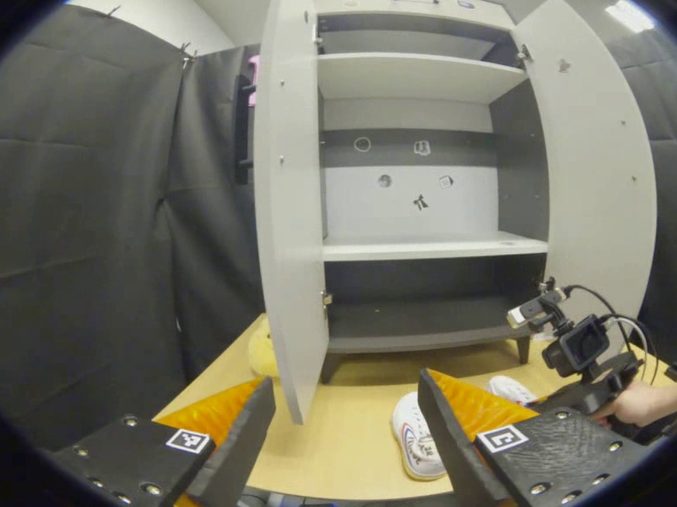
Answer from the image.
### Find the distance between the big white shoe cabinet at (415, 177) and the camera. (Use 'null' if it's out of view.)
688 mm

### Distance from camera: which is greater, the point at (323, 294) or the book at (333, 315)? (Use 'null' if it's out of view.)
null

